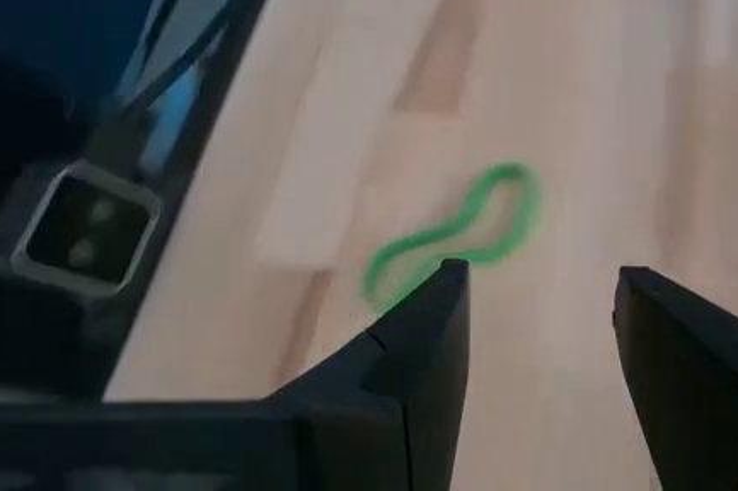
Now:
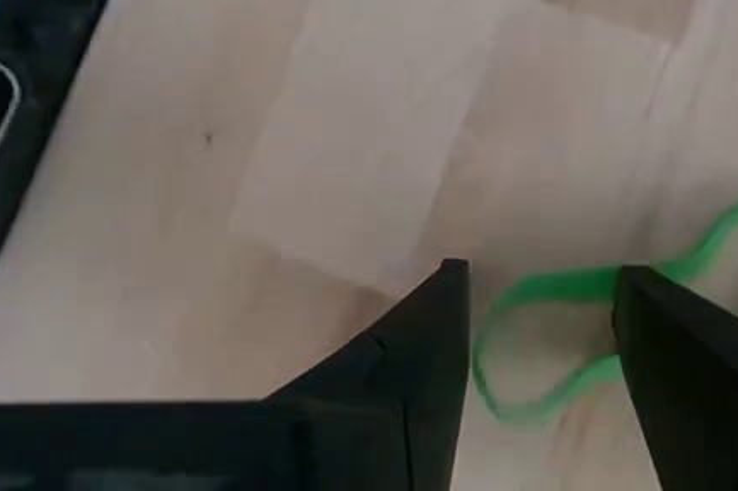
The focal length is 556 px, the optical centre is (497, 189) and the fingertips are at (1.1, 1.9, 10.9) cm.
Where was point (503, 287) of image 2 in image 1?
[379, 247]
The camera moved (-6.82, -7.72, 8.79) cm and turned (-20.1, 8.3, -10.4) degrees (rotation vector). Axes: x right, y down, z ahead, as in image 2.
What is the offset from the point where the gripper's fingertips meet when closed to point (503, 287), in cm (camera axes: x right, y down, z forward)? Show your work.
In image 1: (379, 247)
Lens distortion: small
With the camera's turn undone = (379, 247) rotated by (20.1, -8.3, 10.4) degrees = (295, 15)
Shift in y = 15 − 287 = -272 px
Pixels from centre = 15 − 189 = -174 px
Depth = (focal length × move down − pixels from centre × move ahead) / shift = (556 × (-7.72) − (-174) × 8.79) / (-272) = (-4292.32 − (-1529.46)) / (-272) = -2762.86 / (-272) = 10.2 cm
Right of the camera = (x − centre x) × depth / focal length = (503 − 497) × 10.2 / 556 = 0.1 cm
Down from the camera = (y − centre y) × depth / focal length = (287 − 189) × 10.2 / 556 = 1.8 cm
Offset = (right, down, depth) − fingertips = (0.1, 1.8, 10.2) − (1.1, 1.9, 10.9) = (-1.0, -0.1, -0.7) cm
Would closing now pinch that exact spot? yes
